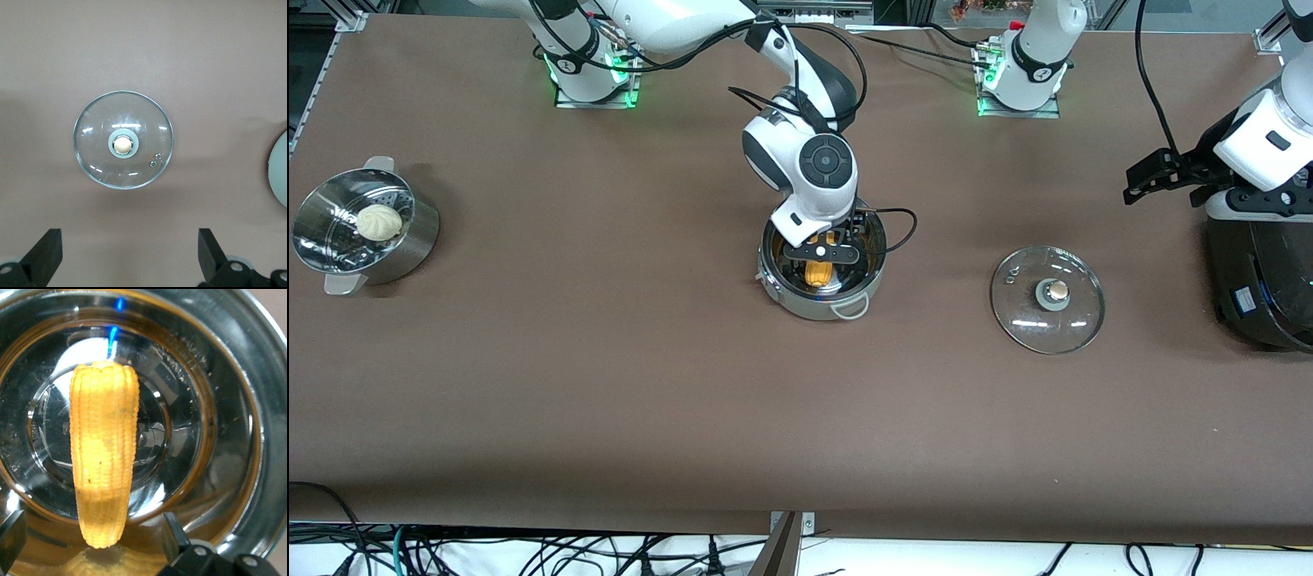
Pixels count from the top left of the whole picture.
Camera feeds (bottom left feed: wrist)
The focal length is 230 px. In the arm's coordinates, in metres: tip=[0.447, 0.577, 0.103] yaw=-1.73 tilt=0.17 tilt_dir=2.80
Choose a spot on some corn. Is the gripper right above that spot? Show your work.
Corn: pixel (103, 475)
Where the gripper would land: (97, 507)
Error right in the image ≈ 0.006 m
Error up in the image ≈ 0.028 m
Image right, in the arm's axes = (cos(yaw), sin(yaw)) = (cos(-1.73), sin(-1.73)) = (-0.159, -0.987)
Image up, in the arm's axes = (-sin(yaw), cos(yaw)) = (0.987, -0.159)
Move = error right × image right + error up × image up = 0.006 × (-0.159, -0.987) + 0.028 × (0.987, -0.159) = (0.027, -0.010) m
Goal = tip + move = (0.447, 0.577) + (0.027, -0.010) = (0.474, 0.567) m
Distance to move = √(0.027² + (-0.010)²) = 0.029 m
Lined up (within 0.02 m)? 0.029 ≥ 0.02, so no
